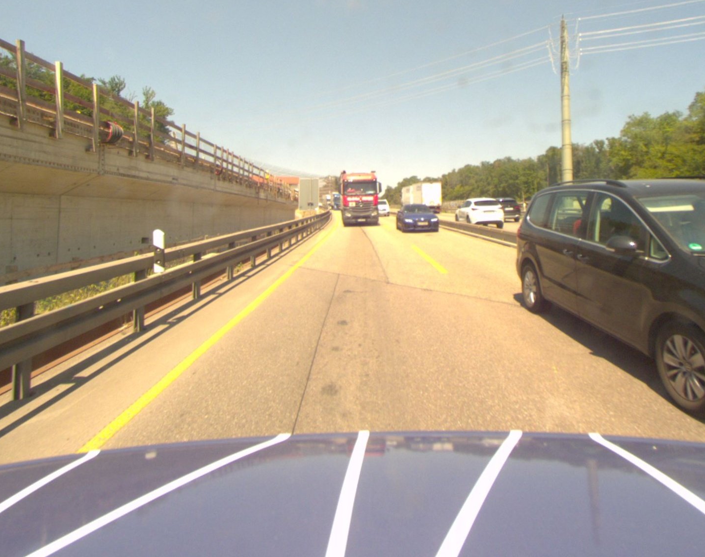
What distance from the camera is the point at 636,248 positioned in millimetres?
5150

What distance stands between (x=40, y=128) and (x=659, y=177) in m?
77.4

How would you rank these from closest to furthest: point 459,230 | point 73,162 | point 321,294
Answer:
point 321,294
point 73,162
point 459,230

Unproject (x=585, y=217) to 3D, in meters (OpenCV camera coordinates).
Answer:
(2.59, -0.69, 4.87)

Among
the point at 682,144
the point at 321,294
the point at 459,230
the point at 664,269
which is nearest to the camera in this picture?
the point at 664,269

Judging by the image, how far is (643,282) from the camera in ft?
12.4

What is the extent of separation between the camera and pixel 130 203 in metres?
15.4

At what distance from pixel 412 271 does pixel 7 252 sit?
29.8 ft

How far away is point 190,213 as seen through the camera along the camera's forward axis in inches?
832

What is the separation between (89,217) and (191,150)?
576 centimetres

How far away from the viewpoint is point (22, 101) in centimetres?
856

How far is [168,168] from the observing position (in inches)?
621

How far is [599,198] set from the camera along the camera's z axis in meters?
5.19

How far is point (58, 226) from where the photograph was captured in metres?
11.8

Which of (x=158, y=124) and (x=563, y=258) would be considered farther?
(x=158, y=124)

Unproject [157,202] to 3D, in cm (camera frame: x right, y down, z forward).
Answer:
(-759, -302, 1746)

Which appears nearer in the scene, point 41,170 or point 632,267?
point 632,267

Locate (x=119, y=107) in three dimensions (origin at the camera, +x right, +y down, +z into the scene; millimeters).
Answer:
(-6424, -4726, 11974)

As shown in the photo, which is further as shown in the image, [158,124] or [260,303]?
[158,124]

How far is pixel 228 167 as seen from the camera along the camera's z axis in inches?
901

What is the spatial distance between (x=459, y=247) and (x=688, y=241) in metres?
10.4

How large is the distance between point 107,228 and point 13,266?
12.9 feet

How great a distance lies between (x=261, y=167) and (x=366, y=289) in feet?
82.4
